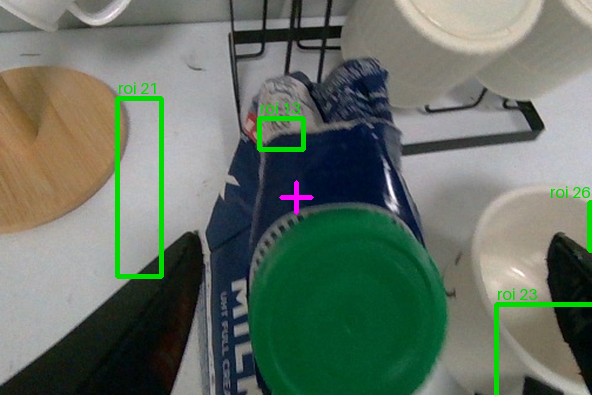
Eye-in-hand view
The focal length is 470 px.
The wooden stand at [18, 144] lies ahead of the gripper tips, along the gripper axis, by 16 cm.
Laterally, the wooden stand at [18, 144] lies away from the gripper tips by 19 cm left.
